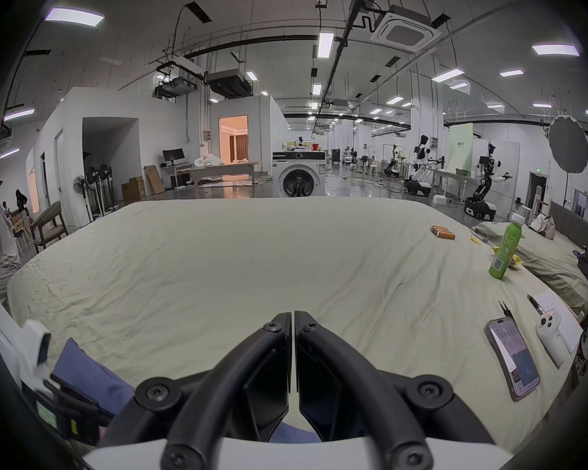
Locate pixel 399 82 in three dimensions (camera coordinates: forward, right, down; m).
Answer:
(5.326, 4.302, -6.230)

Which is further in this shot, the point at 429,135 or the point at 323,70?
the point at 323,70

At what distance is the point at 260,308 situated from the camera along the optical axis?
0.30 m

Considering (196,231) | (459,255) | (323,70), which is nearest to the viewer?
(459,255)

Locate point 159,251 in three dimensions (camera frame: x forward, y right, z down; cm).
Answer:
(46.4, -38.9, 5.0)

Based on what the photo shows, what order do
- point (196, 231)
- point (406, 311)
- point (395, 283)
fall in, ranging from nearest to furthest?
point (406, 311), point (395, 283), point (196, 231)

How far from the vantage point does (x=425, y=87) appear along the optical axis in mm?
4240

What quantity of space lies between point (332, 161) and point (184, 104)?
600.0 cm

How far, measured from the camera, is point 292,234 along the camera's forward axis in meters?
0.57

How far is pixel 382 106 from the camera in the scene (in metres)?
6.50

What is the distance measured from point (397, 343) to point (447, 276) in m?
0.25

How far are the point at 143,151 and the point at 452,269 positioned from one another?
20.738 ft

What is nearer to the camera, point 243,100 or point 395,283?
point 395,283

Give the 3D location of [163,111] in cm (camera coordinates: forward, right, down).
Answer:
(426.7, -415.1, -387.3)

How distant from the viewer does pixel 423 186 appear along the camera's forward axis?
12.552 ft

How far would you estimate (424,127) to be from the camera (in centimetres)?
486.9

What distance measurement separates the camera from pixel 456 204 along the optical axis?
3394 millimetres

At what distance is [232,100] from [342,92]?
15.881 ft

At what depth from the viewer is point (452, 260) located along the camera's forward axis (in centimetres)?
39.8

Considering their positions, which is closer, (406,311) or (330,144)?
(406,311)

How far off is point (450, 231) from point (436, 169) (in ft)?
15.44

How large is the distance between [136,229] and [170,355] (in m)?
0.65

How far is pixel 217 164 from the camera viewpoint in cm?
207.2
